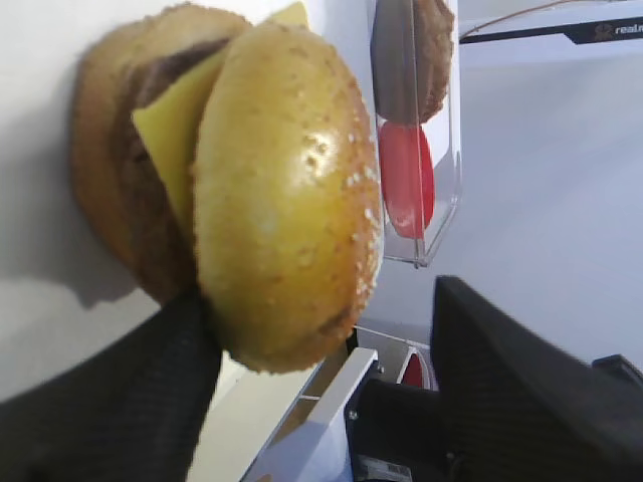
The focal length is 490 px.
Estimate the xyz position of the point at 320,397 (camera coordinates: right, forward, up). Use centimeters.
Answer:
(-0.2, 44.6, -16.2)

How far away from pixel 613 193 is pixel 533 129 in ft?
1.10

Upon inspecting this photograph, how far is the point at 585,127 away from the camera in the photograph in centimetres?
164.7

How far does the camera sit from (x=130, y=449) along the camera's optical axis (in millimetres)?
69

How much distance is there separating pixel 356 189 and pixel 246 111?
0.03 meters

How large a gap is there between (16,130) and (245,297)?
0.245ft

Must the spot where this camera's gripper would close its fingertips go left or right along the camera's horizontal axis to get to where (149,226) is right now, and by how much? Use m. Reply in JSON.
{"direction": "left", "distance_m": 0.044}

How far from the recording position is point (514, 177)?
5.852 feet

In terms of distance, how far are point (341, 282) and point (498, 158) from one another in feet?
5.92

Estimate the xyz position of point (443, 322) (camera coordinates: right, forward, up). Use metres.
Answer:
(0.027, 0.112, -0.024)

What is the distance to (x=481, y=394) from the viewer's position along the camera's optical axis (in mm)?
91

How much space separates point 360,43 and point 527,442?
0.25 m

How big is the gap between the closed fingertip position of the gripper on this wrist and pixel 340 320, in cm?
0.7

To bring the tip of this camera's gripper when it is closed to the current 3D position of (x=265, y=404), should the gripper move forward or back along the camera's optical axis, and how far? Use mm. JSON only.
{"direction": "forward", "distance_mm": 83}

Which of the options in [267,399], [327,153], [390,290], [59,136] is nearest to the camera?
[327,153]

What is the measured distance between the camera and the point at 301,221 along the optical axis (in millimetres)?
105

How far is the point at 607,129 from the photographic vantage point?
162.3 cm

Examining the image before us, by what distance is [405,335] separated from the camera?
2.23 metres

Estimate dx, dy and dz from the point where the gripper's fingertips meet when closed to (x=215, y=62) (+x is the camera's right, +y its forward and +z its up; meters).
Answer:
(-0.028, 0.005, 0.068)

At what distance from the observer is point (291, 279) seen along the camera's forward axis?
0.347 feet

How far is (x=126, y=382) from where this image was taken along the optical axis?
0.07 m

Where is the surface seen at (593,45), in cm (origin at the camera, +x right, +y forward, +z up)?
(54.6, 100.2, 34.8)

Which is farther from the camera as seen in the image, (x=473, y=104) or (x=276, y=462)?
(x=473, y=104)

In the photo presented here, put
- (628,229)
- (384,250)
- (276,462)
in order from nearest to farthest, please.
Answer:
1. (384,250)
2. (276,462)
3. (628,229)

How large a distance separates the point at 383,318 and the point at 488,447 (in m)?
2.23

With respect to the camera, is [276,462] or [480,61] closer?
[276,462]
